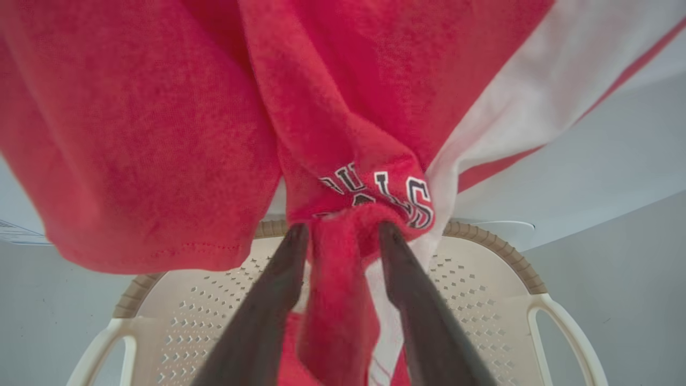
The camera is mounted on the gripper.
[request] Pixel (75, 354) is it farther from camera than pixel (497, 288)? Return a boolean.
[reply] true
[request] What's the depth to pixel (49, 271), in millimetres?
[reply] 300 millimetres, roughly.
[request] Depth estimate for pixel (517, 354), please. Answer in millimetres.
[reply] Close to 190 millimetres.
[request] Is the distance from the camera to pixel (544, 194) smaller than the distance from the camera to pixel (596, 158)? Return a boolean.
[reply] false
